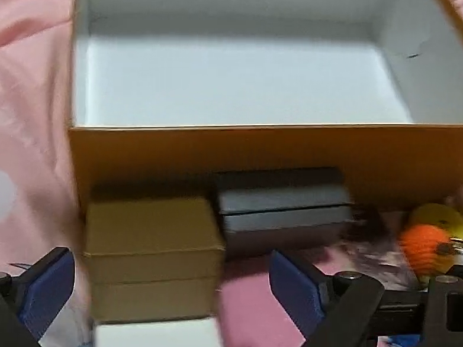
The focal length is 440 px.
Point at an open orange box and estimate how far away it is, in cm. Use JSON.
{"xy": [289, 151], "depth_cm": 22.8}
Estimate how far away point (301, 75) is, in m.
0.39
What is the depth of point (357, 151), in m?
0.24
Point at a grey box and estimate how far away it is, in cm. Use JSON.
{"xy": [282, 210], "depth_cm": 22.6}
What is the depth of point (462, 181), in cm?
29.6
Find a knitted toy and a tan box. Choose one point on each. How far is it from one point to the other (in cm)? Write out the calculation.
Knitted toy: at (430, 233), depth ~ 25.8 cm
Tan box: at (152, 233), depth ~ 19.7 cm
Difference across the image ~ 18.5 cm
Depth difference = 25.8 - 19.7 = 6.1 cm
Total distance = sqrt(difference across the image**2 + depth difference**2) = sqrt(18.5**2 + 6.1**2) = 19.5 cm
